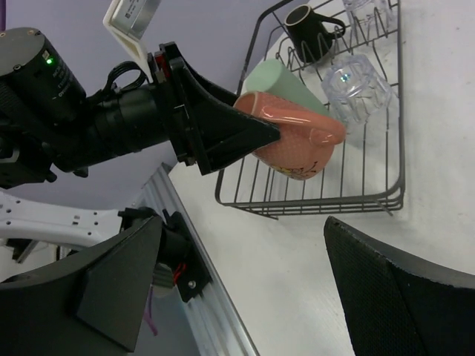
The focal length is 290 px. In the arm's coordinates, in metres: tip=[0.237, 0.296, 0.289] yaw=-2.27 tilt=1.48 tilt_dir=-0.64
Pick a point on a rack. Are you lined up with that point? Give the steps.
Rack: pixel (361, 179)
Spot straight below the gripper: (392, 302)
Offset right in the image: about 0.004 m
Offset up in the image: about 0.164 m
Image right, in the arm's axes = (cos(yaw), sin(yaw)) = (cos(-2.27), sin(-2.27)) = (-0.644, -0.765)
Image up, in the arm's axes = (-sin(yaw), cos(yaw)) = (0.765, -0.644)
Move = offset right * image right + offset up * image up = 0.004 * (-0.644, -0.765) + 0.164 * (0.765, -0.644) = (0.123, -0.109) m
Target = tip + move = (0.237, 0.296) + (0.123, -0.109) = (0.360, 0.187) m
Distance to move = sqrt(0.123^2 + (-0.109)^2) = 0.164 m
Lined up (within 0.02 m)? 0.164 >= 0.02, so no
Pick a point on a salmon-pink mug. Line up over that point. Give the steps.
Salmon-pink mug: pixel (310, 133)
Spot straight below the gripper: (392, 302)
Offset right in the image: about 0.007 m, after correcting for the viewing angle (in raw pixels, the point is left of the landing spot)
Offset up in the image: about 0.126 m
Image right, in the arm's axes = (cos(yaw), sin(yaw)) = (cos(-2.27), sin(-2.27)) = (-0.644, -0.765)
Image up, in the arm's axes = (-sin(yaw), cos(yaw)) = (0.765, -0.644)
Move = offset right * image right + offset up * image up = 0.007 * (-0.644, -0.765) + 0.126 * (0.765, -0.644) = (0.092, -0.086) m
Target = tip + move = (0.237, 0.296) + (0.092, -0.086) = (0.329, 0.210) m
Distance to move = sqrt(0.092^2 + (-0.086)^2) = 0.126 m
Lined up to begin with (within 0.02 m)? 0.126 >= 0.02, so no
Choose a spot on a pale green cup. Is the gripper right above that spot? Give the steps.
Pale green cup: pixel (271, 78)
Spot straight below the gripper: (392, 302)
Offset right in the image: about -0.038 m
Offset up in the image: about 0.263 m
Image right, in the arm's axes = (cos(yaw), sin(yaw)) = (cos(-2.27), sin(-2.27)) = (-0.644, -0.765)
Image up, in the arm's axes = (-sin(yaw), cos(yaw)) = (0.765, -0.644)
Move = offset right * image right + offset up * image up = -0.038 * (-0.644, -0.765) + 0.263 * (0.765, -0.644) = (0.226, -0.140) m
Target = tip + move = (0.237, 0.296) + (0.226, -0.140) = (0.463, 0.156) m
Distance to move = sqrt(0.226^2 + (-0.140)^2) = 0.266 m
Lined up (within 0.02 m)? 0.266 >= 0.02, so no
